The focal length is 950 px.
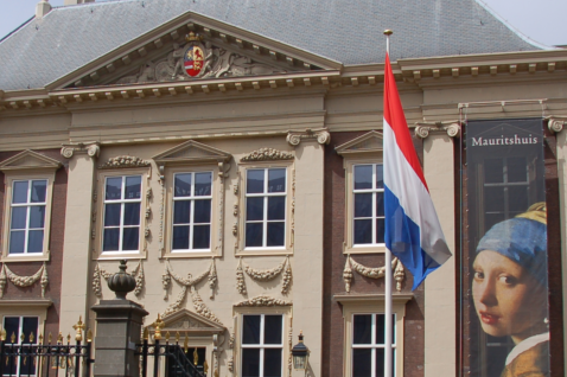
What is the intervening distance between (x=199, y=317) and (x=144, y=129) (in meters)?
5.90

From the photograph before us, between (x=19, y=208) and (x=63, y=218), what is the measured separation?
159 centimetres

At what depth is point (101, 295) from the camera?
89.9 feet

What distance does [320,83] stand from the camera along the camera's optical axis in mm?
26926

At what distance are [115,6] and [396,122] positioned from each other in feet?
62.1

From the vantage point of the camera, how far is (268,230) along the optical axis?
26962 millimetres

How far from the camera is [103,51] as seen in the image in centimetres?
3276

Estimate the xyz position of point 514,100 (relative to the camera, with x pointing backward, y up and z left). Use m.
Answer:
(-25.94, 2.34, -6.16)

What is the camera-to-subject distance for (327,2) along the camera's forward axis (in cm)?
3181

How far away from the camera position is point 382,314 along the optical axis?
2556 cm

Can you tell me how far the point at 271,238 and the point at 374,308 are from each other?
11.8ft

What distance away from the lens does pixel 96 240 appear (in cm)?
2794

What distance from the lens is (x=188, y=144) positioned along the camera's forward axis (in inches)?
1092

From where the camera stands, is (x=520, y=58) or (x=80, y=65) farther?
(x=80, y=65)

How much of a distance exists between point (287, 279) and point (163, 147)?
5533mm

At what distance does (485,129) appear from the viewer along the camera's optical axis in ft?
83.8

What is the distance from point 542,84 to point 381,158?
4.67 metres

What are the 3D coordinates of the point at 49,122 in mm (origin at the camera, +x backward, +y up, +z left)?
(-29198, 2012, 7183)

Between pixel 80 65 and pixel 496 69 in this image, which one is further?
pixel 80 65

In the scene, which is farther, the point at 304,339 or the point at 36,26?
the point at 36,26

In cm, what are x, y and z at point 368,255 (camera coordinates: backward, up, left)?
(-2607, -184, -232)
